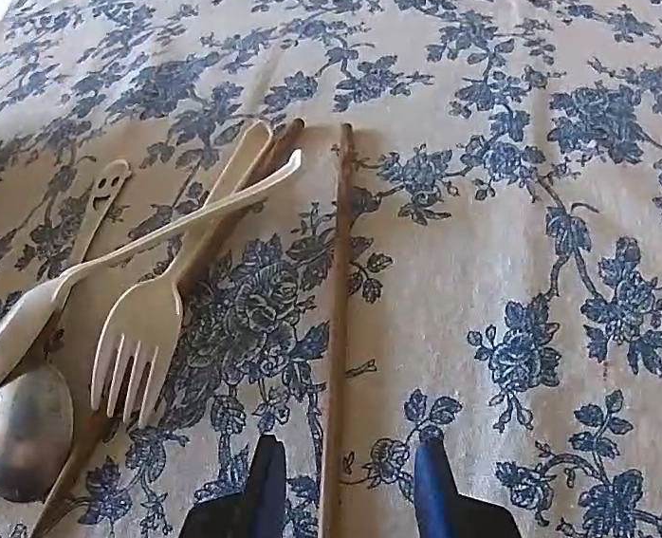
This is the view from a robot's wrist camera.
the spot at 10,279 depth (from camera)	22.6 cm.
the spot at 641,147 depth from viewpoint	23.6 cm.
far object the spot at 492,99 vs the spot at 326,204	The spot at 492,99.
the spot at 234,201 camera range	21.0 cm.
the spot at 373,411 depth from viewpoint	17.1 cm.
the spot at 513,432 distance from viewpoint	16.0 cm.
